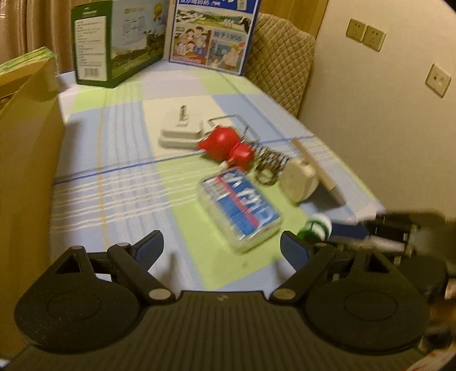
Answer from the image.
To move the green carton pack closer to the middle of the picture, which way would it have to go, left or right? right
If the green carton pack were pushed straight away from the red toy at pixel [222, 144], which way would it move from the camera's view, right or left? left
